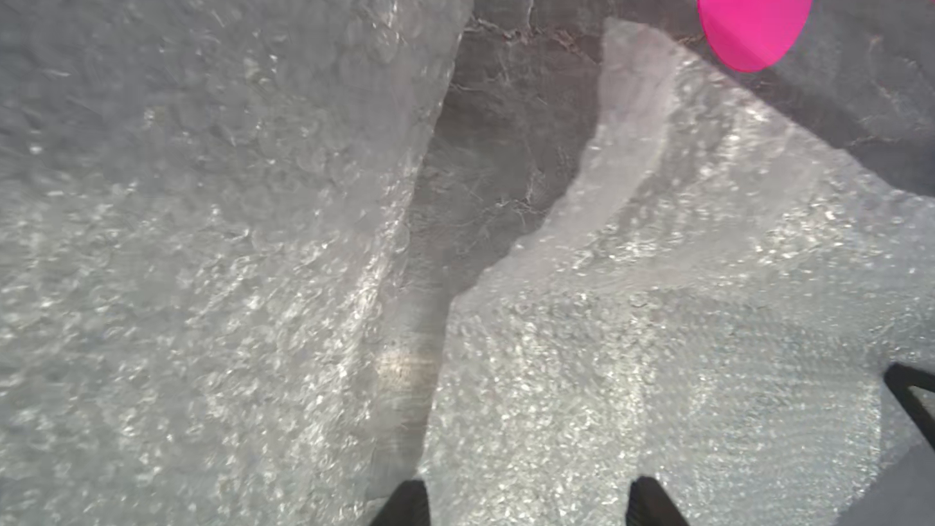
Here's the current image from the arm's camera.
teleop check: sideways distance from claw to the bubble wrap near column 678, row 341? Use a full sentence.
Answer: To be in line with the bubble wrap near column 678, row 341, the fingertips should slide 0.089 meters to the right.
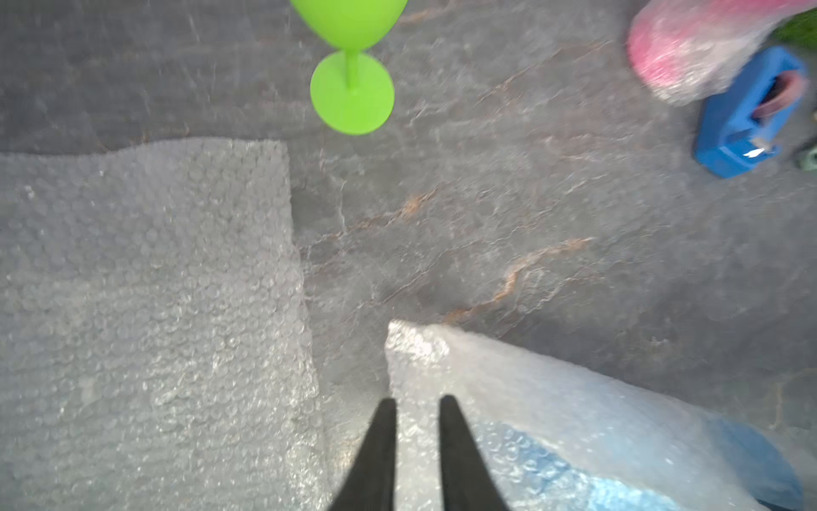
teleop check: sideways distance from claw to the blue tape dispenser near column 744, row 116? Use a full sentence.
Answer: To be in line with the blue tape dispenser near column 744, row 116, the fingertips should slide 0.342 meters to the right.
